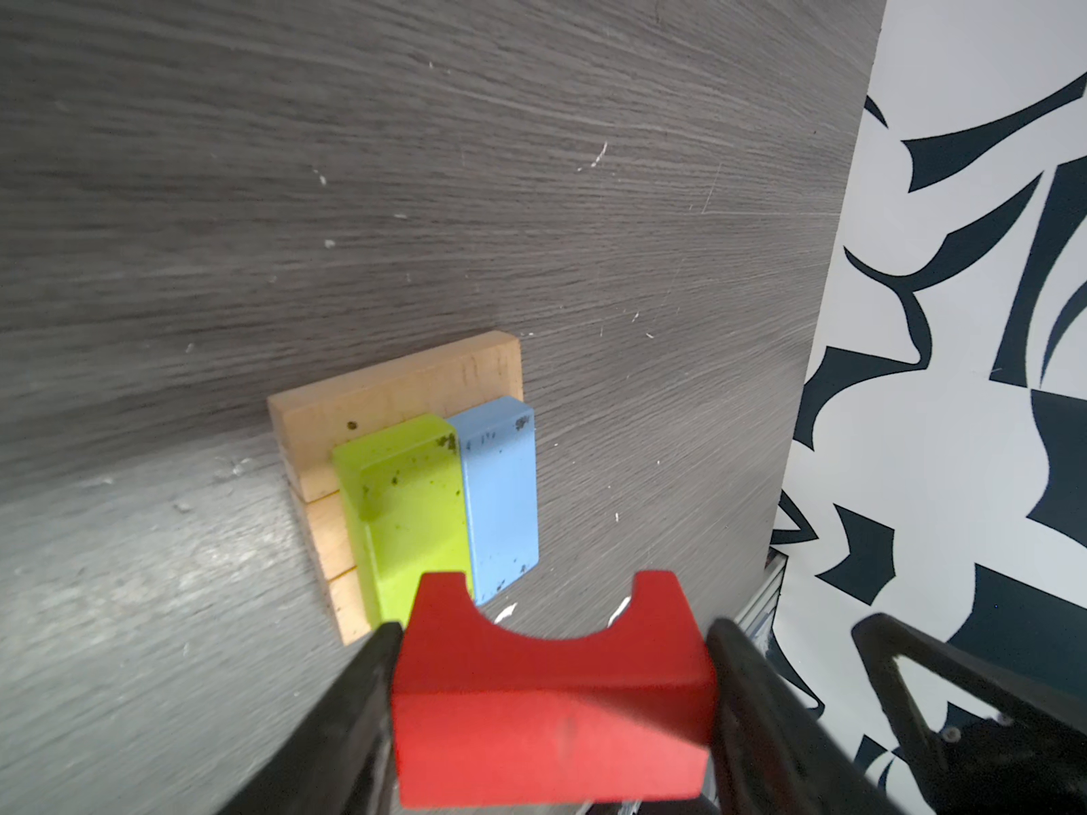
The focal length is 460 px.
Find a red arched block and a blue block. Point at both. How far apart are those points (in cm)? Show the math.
Red arched block: pixel (528, 720), depth ≈ 7.3 cm
Blue block: pixel (496, 428), depth ≈ 13.7 cm
Offset in the image plane ≈ 4.1 cm
Depth offset = 13.7 − 7.3 = 6.4 cm
Distance = √(offset in the image plane² + depth offset²) = √(4.1² + 6.4²) = 7.6 cm
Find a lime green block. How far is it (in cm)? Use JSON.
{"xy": [397, 468], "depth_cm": 11.6}
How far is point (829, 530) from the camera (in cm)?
53.0
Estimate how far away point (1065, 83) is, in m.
0.342
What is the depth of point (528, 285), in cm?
17.0
